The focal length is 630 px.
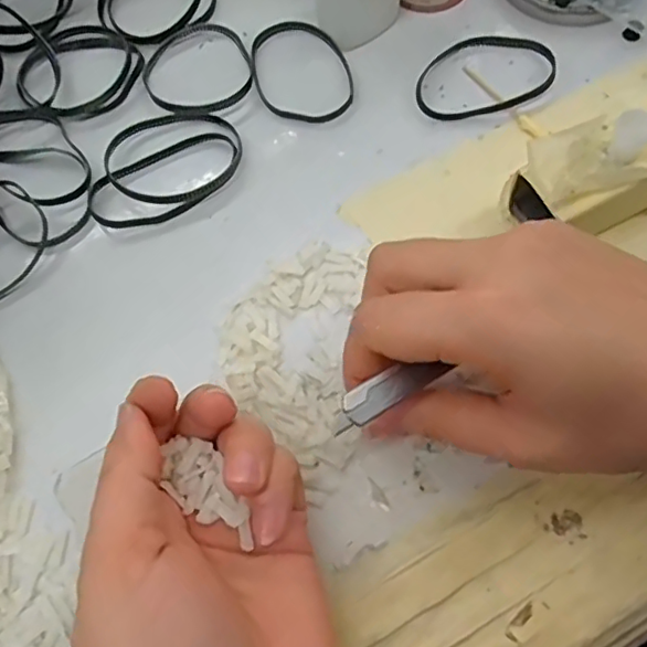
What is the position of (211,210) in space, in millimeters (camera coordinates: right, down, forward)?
(-52, -53, 292)

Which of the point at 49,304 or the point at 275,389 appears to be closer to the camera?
the point at 275,389

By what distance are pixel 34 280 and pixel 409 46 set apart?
0.218 metres

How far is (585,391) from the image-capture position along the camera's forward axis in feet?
0.568

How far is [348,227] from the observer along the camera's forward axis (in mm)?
282

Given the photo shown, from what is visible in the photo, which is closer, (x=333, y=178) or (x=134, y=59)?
(x=333, y=178)

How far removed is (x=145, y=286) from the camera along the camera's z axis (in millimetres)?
279

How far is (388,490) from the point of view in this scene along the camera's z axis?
0.235 m

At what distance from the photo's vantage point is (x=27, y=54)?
13.22 inches

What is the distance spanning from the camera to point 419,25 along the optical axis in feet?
1.090

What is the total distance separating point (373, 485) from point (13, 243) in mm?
197

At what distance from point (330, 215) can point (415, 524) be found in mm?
139

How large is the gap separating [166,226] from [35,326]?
71 millimetres

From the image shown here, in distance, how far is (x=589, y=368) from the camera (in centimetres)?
17.1

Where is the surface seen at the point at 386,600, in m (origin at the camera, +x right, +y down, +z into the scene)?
(0.022, 0.095, 0.215)

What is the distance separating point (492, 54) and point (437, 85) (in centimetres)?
3.4

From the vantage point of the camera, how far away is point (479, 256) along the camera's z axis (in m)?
0.187

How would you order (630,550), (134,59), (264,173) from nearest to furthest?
(630,550) → (264,173) → (134,59)

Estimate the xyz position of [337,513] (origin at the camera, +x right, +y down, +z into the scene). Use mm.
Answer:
(5, 71, 233)

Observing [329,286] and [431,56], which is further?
[431,56]

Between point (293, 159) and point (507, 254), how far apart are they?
147 mm

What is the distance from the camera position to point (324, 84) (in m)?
0.315

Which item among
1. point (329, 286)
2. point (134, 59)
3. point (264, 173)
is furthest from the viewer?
point (134, 59)
